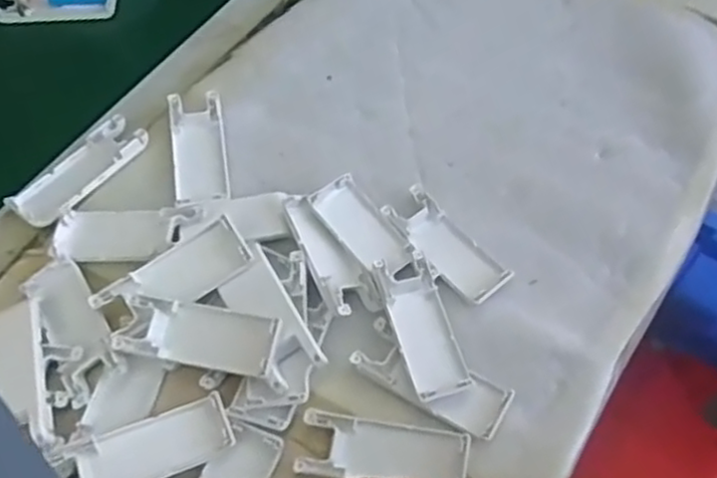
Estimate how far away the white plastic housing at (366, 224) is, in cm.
51.4
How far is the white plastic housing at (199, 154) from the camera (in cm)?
54.3
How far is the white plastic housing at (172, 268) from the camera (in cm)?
46.2
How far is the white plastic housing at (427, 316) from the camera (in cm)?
47.3
